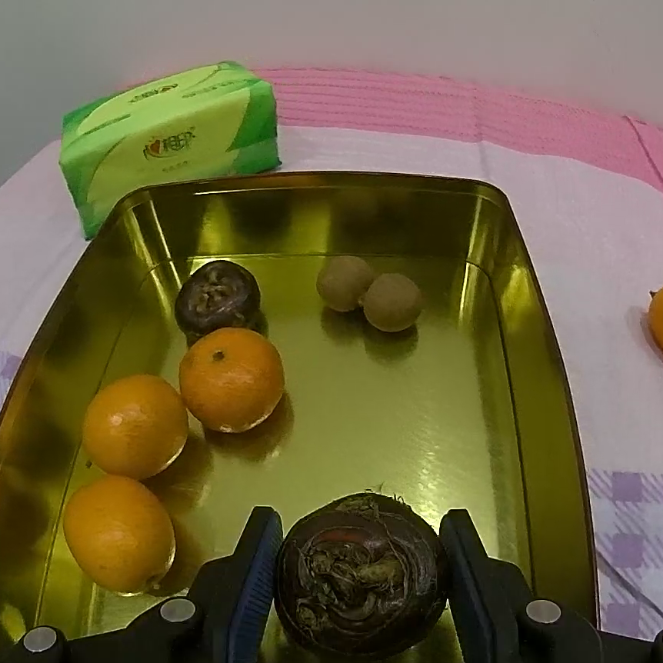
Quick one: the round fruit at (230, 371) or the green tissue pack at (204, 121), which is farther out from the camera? The green tissue pack.
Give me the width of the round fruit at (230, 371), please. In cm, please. Approximately 3.7 cm.
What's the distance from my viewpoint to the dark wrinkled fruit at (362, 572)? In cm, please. Approximately 9.2 cm.
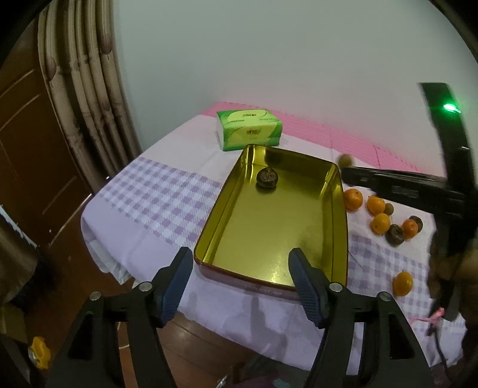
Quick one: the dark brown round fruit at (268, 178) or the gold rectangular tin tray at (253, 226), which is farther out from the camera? The dark brown round fruit.
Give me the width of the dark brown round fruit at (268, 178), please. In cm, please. Approximately 3.7 cm.
